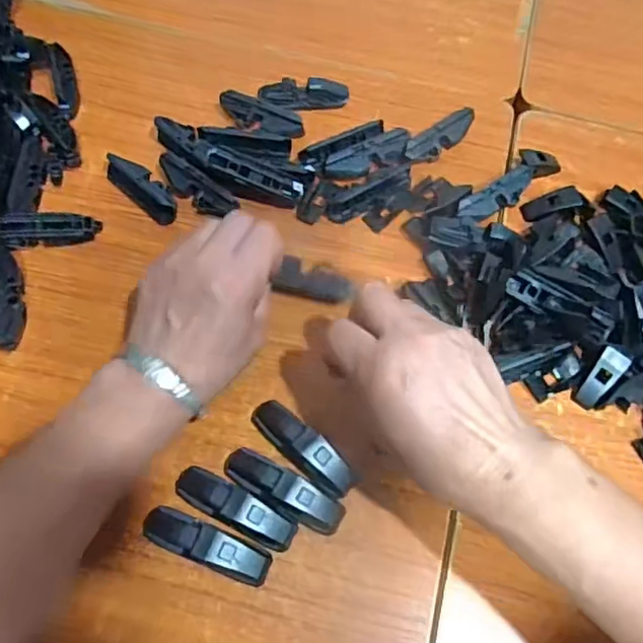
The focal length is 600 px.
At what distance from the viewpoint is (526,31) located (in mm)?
556

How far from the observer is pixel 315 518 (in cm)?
34.4

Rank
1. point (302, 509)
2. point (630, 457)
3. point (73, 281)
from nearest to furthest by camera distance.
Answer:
1. point (302, 509)
2. point (630, 457)
3. point (73, 281)

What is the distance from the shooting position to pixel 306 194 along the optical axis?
1.515 feet

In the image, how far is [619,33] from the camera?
0.559 metres

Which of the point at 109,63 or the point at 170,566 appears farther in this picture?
the point at 109,63

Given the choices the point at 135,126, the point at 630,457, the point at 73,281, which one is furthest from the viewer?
the point at 135,126

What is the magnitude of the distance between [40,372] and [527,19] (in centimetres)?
52.2

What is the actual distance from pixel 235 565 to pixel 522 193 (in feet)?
1.123

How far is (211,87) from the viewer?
51.7 cm

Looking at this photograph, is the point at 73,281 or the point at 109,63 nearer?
the point at 73,281

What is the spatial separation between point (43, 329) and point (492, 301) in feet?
0.998

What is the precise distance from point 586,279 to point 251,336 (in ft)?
0.776

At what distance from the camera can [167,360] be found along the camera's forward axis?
0.341 meters

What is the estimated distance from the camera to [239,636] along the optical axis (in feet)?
1.089

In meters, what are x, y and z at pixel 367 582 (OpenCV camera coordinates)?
(0.026, 0.149, 0.344)

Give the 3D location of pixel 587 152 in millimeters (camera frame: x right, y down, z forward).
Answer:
(219, -139, 495)

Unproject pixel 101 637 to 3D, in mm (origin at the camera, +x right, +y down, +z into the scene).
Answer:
(-120, 173, 330)

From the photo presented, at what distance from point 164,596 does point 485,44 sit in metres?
0.519

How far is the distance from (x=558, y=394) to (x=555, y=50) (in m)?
0.337

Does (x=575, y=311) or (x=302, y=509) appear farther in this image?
(x=575, y=311)

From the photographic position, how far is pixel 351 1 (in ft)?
1.897

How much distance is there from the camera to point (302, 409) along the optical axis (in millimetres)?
387
